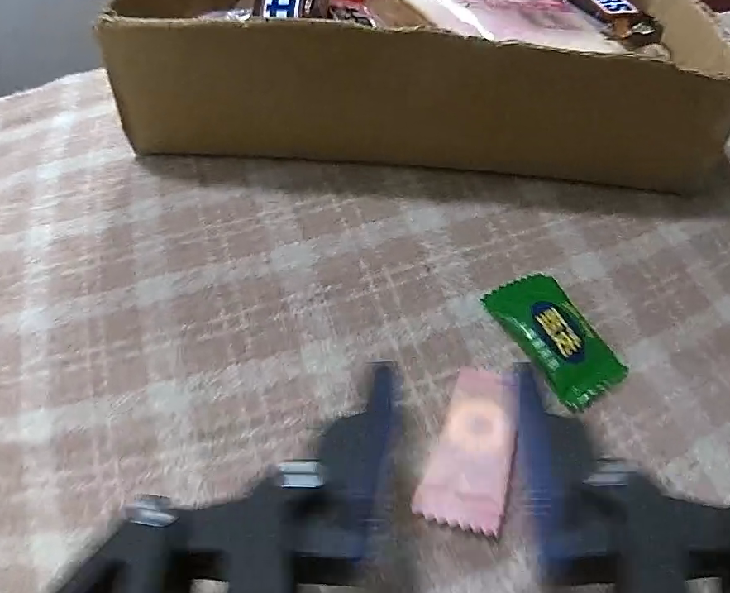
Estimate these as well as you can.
> I need to know: is the spot at (721, 162) over 0.095 m from the camera? True or false?
true
> Taking depth into account, what's the distance between the spot at (721, 162) and the spot at (148, 184)? Answer in a sentence.
It's about 0.266 m.
> Would you say the spot at (77, 543) lies more than 0.25 m from where the camera is? True or false?
false
